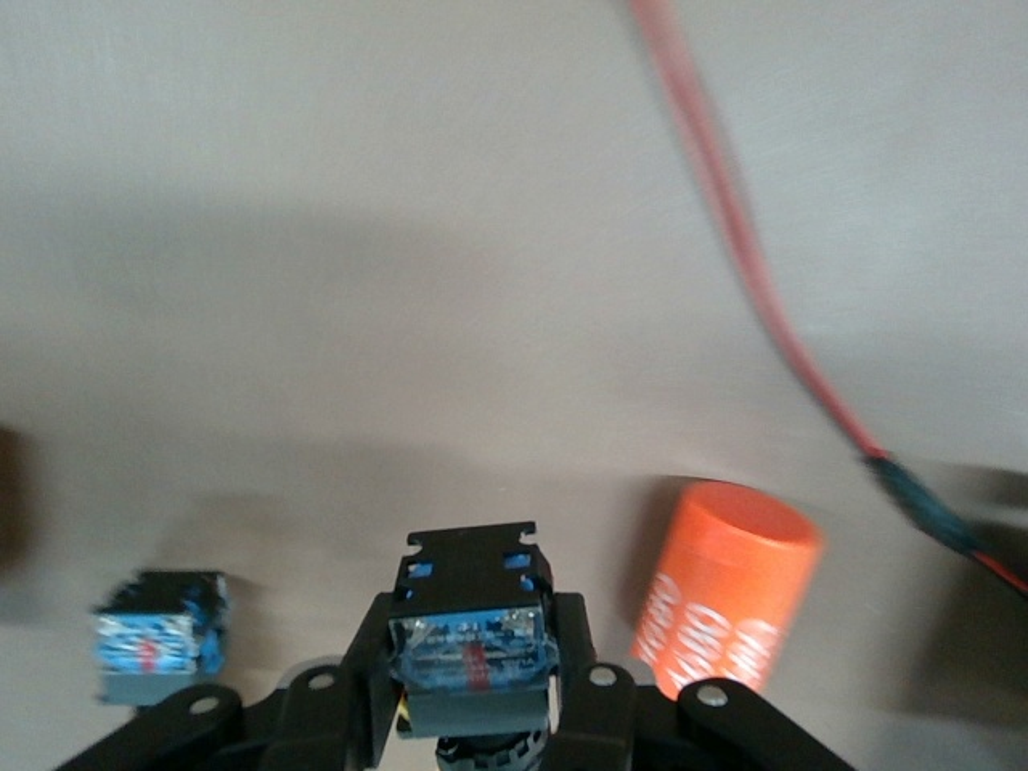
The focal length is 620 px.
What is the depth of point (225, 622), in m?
0.244
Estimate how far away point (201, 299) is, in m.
0.211
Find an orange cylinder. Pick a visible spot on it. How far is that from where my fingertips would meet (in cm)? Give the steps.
Where the fingertips would meet: at (480, 627), depth ~ 16.4 cm
Orange cylinder: at (741, 554), depth ~ 20.1 cm
Forward = object depth - fingertip depth = 20.1 - 16.4 = 3.7 cm
Right of the fingertips ~ 8.2 cm
Down from the fingertips ~ -1.0 cm
Total distance = sqrt(forward**2 + right**2 + down**2) = sqrt(3.7**2 + 8.2**2 + (-1.0)**2) = 9.1 cm
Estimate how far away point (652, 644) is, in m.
0.223
